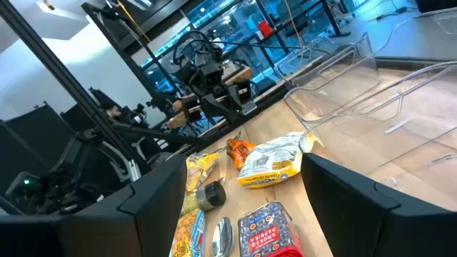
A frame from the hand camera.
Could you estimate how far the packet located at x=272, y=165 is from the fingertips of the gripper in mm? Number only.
289
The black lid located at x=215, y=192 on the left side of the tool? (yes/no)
Yes
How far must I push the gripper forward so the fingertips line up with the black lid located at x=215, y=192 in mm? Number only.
272
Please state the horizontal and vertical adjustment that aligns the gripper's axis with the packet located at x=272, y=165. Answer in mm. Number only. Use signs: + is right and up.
(64, -140)
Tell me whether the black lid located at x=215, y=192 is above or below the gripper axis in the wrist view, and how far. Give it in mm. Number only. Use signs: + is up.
-214
